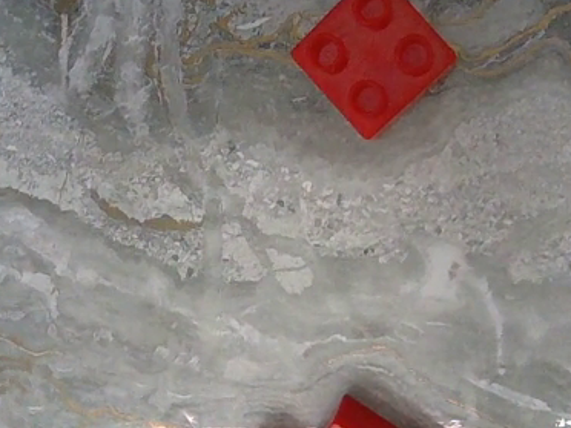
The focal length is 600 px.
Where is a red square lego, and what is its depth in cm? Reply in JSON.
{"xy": [373, 54], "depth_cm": 15.3}
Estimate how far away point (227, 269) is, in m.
0.19
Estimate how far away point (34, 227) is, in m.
0.21
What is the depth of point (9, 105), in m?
0.20
